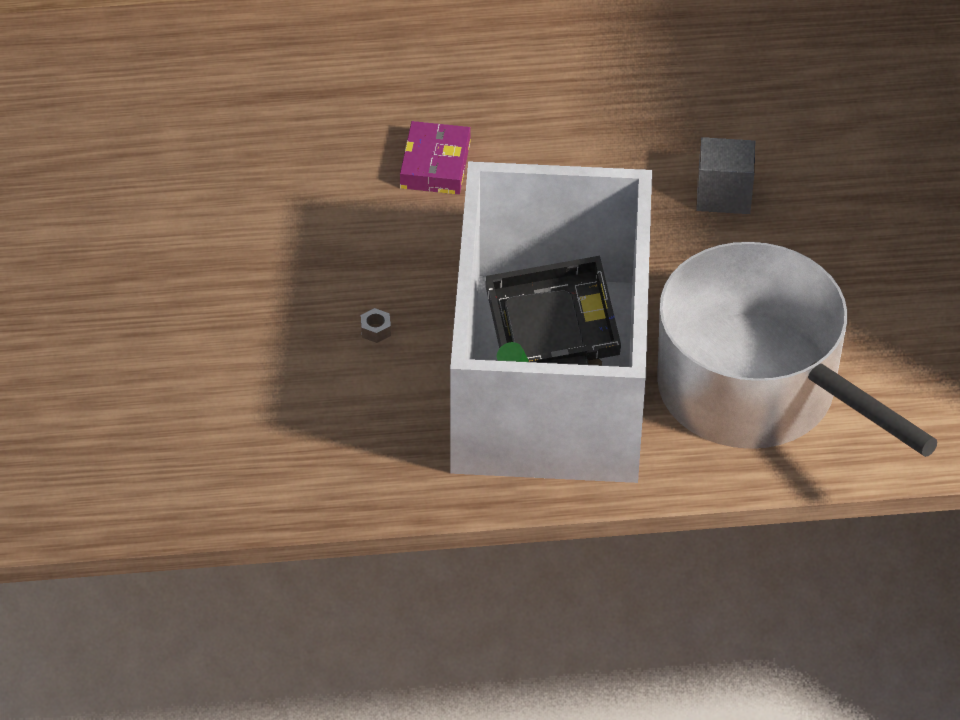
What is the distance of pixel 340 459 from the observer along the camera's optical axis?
3353 millimetres

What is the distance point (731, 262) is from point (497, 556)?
812mm

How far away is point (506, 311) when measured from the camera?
3377 mm

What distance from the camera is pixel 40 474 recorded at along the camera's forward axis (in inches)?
131.36

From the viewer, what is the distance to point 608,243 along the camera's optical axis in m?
3.475

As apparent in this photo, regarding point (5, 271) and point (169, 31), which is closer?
point (5, 271)

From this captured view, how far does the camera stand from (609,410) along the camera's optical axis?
10.656 ft

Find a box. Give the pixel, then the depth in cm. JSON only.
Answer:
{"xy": [725, 175], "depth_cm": 355.2}

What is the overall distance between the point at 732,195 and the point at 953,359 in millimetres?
324

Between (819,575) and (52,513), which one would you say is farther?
(819,575)

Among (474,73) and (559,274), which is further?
(474,73)

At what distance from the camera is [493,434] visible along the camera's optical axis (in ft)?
10.788

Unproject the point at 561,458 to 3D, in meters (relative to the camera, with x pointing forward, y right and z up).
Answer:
(3.311, 0.086, -0.104)

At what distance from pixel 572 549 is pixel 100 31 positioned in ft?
3.042

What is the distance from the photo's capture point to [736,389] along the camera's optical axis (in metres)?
3.293

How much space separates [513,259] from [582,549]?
2.354 feet

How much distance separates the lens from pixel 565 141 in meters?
3.673

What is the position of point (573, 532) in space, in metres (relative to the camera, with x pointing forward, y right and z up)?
(3.310, 0.099, -0.182)
